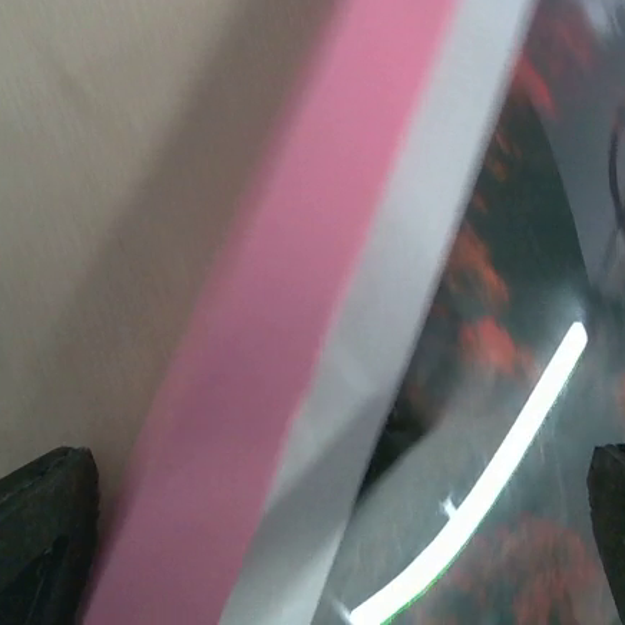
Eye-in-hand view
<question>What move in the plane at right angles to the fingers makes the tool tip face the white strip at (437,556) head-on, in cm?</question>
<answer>right by 2.2, then down by 3.8</answer>
